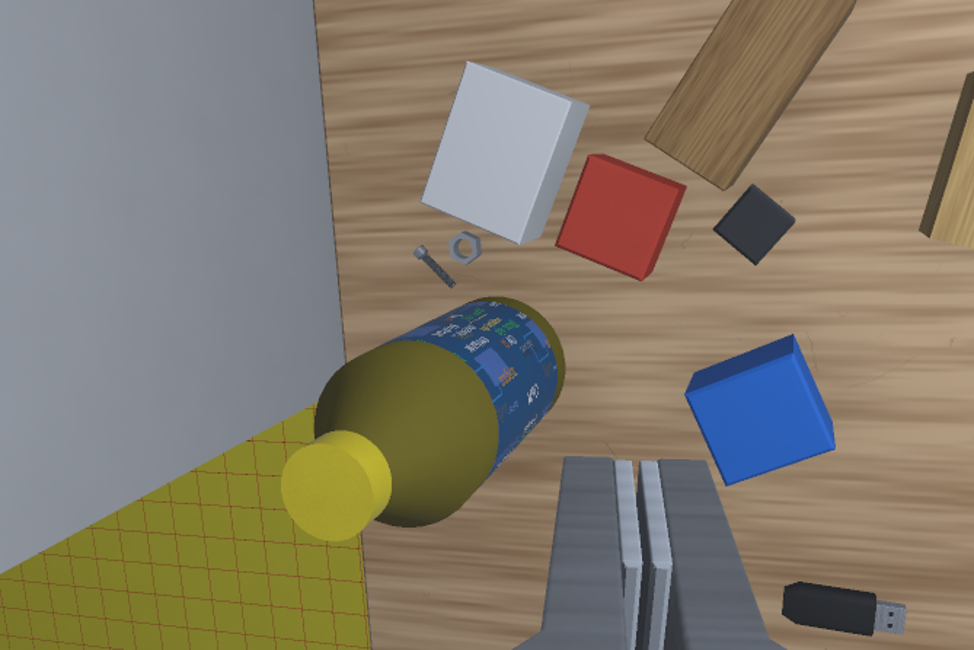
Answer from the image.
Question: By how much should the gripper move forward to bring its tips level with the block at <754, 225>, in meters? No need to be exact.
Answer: 0.26 m from the fingertips.

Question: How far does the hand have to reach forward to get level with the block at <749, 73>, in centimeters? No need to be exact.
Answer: It's 25 cm.

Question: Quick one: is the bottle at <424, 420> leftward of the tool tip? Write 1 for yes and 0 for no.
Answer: 1

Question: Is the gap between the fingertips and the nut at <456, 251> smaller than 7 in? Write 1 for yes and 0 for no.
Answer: 0

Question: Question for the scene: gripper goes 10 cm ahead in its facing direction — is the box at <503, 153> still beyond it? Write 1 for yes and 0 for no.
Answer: 1

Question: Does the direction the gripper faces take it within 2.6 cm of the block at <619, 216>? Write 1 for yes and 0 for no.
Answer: 0

